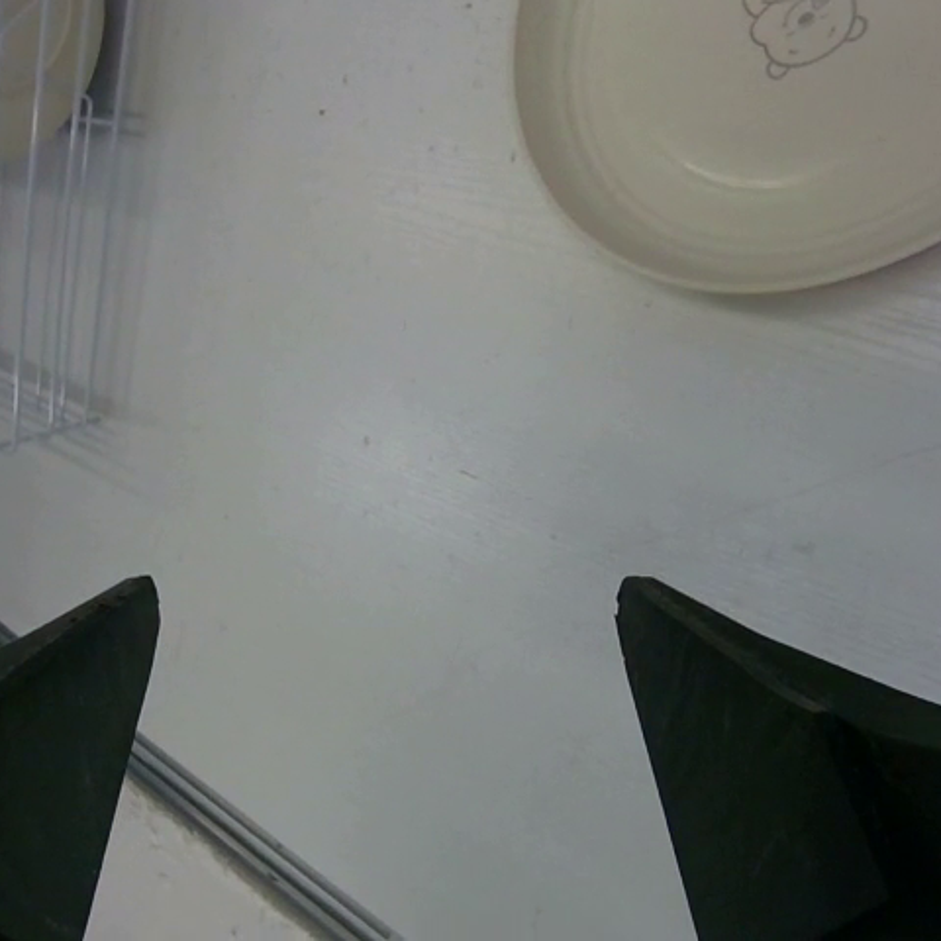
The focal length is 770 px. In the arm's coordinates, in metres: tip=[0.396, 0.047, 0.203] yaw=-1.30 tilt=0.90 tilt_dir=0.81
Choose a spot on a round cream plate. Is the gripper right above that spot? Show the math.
Round cream plate: at (743, 146)
Going straight down, the gripper lands at: (664, 483)
Gap right in the image ≈ 0.034 m
Gap up in the image ≈ 0.125 m
Image right, in the arm's axes = (cos(yaw), sin(yaw)) = (cos(-1.30), sin(-1.30)) = (0.267, -0.964)
Image up, in the arm's axes = (-sin(yaw), cos(yaw)) = (0.964, 0.267)
Move = gap right × image right + gap up × image up = 0.034 × (0.267, -0.964) + 0.125 × (0.964, 0.267) = (0.130, 0.001) m
Goal = tip + move = (0.396, 0.047) + (0.130, 0.001) = (0.526, 0.048) m
Distance to move = √(0.130² + 0.001²) = 0.130 m
Lined up (within 0.02 m)? 0.130 ≥ 0.02, so no
